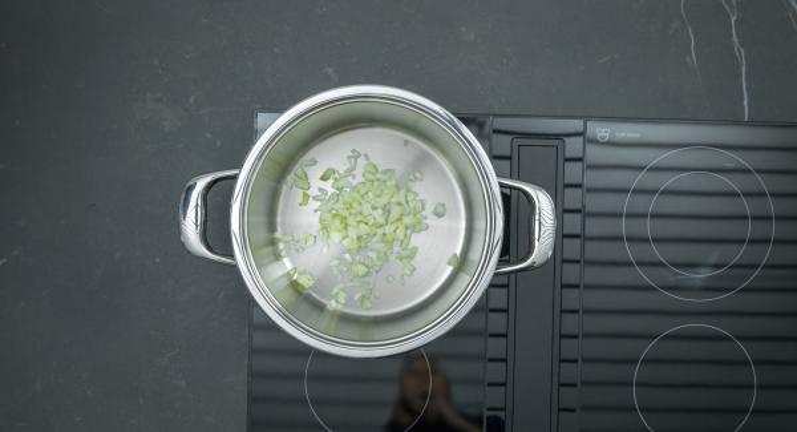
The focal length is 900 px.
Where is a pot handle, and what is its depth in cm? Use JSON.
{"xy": [199, 216], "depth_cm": 93.8}
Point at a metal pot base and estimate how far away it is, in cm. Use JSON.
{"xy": [425, 241], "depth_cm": 103.0}
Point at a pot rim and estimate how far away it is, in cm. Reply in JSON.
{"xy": [419, 332], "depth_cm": 92.9}
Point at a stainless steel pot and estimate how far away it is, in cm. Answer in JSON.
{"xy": [403, 152], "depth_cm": 103.6}
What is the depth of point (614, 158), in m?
1.010
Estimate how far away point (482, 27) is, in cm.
106.5
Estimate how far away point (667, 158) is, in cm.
101.7
